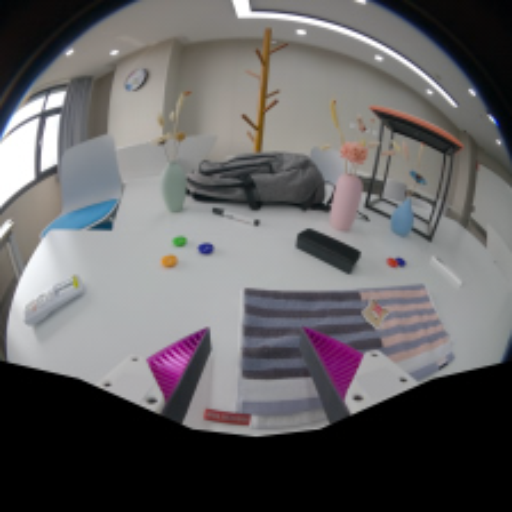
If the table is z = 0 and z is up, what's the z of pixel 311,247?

2 centimeters

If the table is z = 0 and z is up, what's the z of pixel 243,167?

12 centimeters

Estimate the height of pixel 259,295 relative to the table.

2 centimeters

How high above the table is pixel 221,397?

0 centimeters

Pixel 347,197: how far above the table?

10 centimeters

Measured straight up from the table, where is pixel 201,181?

7 centimeters

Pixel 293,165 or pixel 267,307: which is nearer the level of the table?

pixel 267,307

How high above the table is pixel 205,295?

0 centimeters

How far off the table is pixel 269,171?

11 centimeters

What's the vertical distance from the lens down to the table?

20 centimeters

